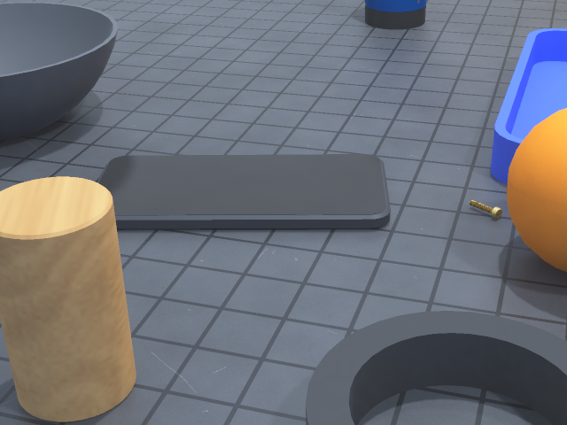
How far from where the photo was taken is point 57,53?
61.1cm

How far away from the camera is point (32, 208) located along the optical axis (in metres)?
0.29

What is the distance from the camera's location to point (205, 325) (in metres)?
0.36

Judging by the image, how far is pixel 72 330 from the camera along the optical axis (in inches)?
11.54

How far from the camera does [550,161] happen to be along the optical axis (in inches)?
14.02

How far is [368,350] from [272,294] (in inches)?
3.31

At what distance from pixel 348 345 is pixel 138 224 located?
6.36 inches

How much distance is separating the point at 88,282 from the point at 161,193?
166mm

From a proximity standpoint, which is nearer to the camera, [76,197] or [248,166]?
[76,197]

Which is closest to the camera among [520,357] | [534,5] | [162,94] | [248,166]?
[520,357]

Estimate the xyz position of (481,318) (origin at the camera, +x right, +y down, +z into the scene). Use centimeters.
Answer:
(7.3, 3.9, 32.0)

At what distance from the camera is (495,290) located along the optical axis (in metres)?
0.38

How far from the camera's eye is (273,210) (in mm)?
432

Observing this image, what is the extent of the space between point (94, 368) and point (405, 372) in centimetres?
11.1

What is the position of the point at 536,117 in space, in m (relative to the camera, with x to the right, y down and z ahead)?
(0.158, -0.060, 0.543)

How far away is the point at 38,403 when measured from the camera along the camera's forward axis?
308mm

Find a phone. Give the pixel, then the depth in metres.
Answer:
[248, 191], 0.451 metres

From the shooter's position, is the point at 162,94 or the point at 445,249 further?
the point at 162,94
